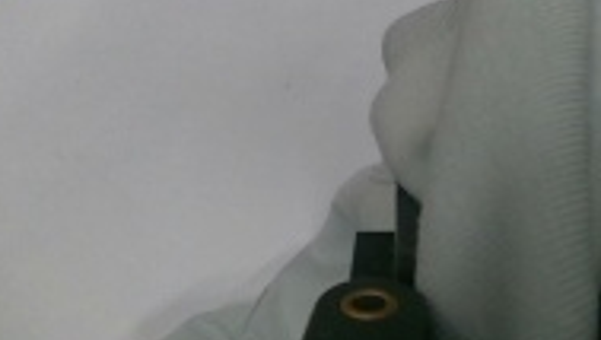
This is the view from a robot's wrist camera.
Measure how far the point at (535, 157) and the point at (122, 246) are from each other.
297mm.
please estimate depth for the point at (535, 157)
79mm.
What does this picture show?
A dark part with a brass-coloured ring around a hole sits at the bottom, beside pale, ribbed fabric that looks like a glove, against a plain light grey surface.
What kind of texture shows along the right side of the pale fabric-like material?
It has fine ribbed lines, like a knitted fabric.
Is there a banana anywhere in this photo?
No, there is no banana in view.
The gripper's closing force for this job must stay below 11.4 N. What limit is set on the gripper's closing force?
Below 11.4 N
